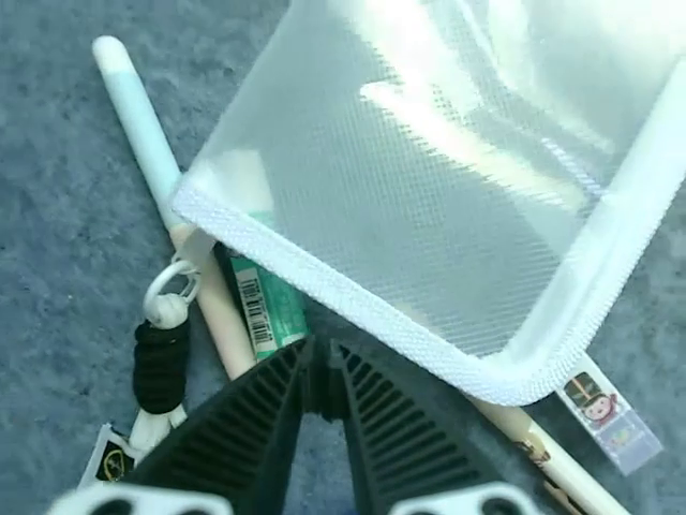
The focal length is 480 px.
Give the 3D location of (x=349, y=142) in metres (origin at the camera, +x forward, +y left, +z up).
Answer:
(0.172, 0.002, 0.041)

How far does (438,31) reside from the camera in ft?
0.562

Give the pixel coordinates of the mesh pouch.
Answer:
(429, 192)

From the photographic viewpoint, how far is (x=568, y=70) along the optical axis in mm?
171

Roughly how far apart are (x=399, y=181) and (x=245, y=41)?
2.93 inches

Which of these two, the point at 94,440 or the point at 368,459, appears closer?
the point at 368,459

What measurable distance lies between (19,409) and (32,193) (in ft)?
0.263

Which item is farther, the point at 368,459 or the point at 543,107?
the point at 543,107

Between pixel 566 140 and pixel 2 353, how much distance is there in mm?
219

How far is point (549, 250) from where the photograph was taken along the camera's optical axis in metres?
0.171

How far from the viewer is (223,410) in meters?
0.096

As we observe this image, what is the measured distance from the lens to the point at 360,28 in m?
0.172

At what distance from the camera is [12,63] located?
6.97 inches

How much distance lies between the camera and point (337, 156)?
0.172 meters

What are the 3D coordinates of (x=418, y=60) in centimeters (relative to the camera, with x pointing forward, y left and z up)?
(17.2, -2.3, 7.0)

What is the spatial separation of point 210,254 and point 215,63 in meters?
0.069

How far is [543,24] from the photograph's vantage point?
0.170 metres

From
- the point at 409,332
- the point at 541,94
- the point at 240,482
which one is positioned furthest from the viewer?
the point at 541,94
